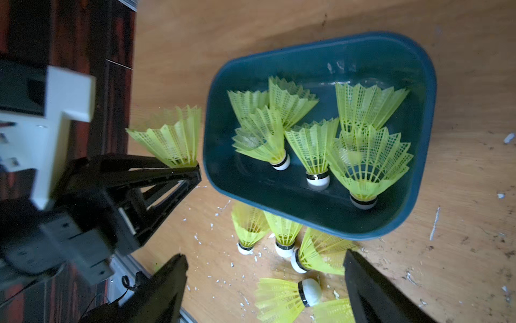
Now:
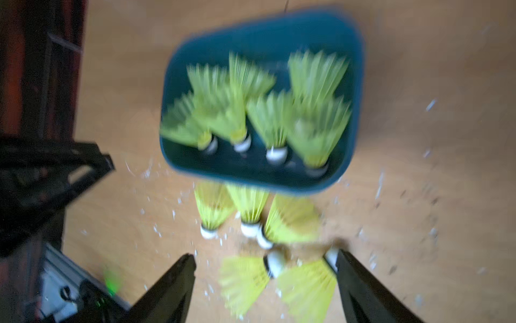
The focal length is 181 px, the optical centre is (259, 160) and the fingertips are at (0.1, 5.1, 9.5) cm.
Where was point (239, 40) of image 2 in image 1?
[280, 60]
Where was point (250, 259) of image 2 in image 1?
[284, 280]
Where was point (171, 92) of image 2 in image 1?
[213, 112]
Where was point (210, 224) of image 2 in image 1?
[247, 243]
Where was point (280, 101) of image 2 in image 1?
[323, 130]
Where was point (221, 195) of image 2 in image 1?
[256, 214]
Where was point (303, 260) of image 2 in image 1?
[339, 291]
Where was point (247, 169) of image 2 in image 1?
[284, 193]
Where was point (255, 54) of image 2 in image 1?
[297, 73]
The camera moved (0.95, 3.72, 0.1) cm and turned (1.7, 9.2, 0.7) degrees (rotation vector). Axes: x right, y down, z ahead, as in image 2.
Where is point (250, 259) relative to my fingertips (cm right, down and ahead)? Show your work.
Match in image 1: (284, 280)
Lens distortion: small
With the camera's turn undone = (284, 280) rotated by (-1.7, -9.2, -0.7) degrees = (256, 286)
Parallax in y = 286 - 259 = 27 px
Pixels from centre = 286 - 160 = 126 px
Depth = (focal length * move down - pixels from centre * move ahead) / parallax = (181 * 3.72 - 126 * 0.1) / 27 = (673.32 - 12.6) / 27 = 660.72 / 27 = 24.5 cm
Right of the camera: about -1.2 cm
Down from the camera: about 12.5 cm
From the fingertips = (right, down, depth) - fingertips = (-1.2, 12.5, 24.5) - (0.1, 5.1, 9.5) = (-1.3, 7.4, 15.0) cm
If I closed now, would that point be between the fingertips? no
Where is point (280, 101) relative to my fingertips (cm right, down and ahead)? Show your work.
Match in image 1: (323, 130)
Lens distortion: small
With the camera's turn undone = (323, 130) rotated by (-1.7, -9.2, -0.7) degrees = (291, 136)
Parallax in y = 136 - 101 = 35 px
Pixels from centre = 136 - 160 = -24 px
Depth = (focal length * move down - pixels from centre * move ahead) / parallax = (181 * 3.72 - (-24) * 0.1) / 35 = (673.32 - (-2.4)) / 35 = 675.72 / 35 = 19.3 cm
Right of the camera: about 2.2 cm
Down from the camera: about -5.8 cm
From the fingertips = (right, down, depth) - fingertips = (2.2, -5.8, 19.3) - (0.1, 5.1, 9.5) = (2.1, -10.9, 9.8) cm
If I closed now, would that point be between the fingertips? no
